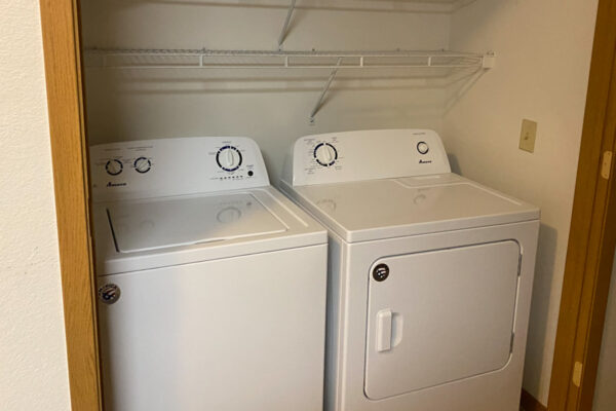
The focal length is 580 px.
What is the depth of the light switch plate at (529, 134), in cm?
209.0
